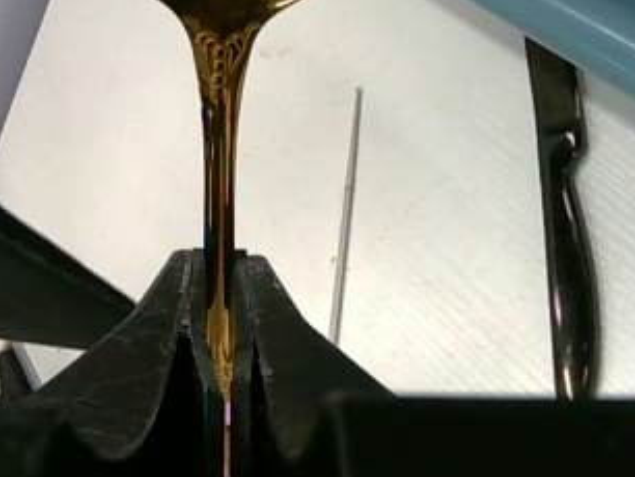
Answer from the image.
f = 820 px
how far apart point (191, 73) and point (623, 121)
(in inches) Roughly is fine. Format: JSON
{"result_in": 11}
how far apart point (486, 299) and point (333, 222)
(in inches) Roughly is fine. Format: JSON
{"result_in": 4}
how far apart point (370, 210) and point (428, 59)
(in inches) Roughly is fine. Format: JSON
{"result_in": 3}
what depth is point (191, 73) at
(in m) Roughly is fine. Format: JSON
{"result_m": 0.51}
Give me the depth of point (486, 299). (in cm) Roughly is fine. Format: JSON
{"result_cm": 36}
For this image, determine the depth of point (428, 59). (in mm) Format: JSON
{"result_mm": 384}
